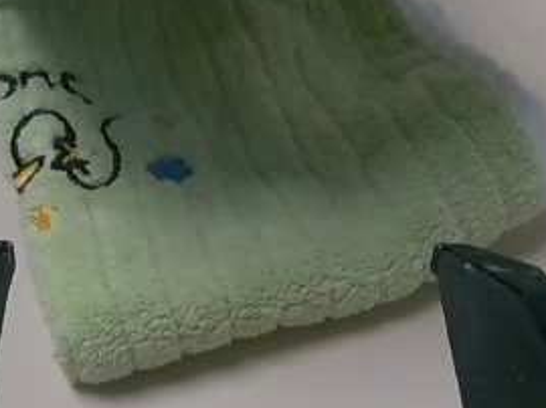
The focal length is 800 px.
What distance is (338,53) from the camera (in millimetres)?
245

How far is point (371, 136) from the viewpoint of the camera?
224 millimetres

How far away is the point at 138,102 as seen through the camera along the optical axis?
0.748 ft

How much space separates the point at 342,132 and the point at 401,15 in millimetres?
50

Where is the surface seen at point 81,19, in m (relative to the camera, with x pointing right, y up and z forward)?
(-0.059, 0.058, 0.242)

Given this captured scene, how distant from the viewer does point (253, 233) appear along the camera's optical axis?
0.205 meters

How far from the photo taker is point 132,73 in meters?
0.234

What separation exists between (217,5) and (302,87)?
0.137 feet

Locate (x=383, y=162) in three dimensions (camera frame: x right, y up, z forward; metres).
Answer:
(0.028, 0.011, 0.219)

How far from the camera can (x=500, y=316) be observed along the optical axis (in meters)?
0.107

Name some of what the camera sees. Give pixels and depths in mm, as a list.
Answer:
- towel (292, 154): 221 mm

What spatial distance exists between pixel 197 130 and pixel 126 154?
0.072 feet

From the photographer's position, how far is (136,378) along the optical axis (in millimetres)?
196

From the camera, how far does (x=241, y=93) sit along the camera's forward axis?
233 mm
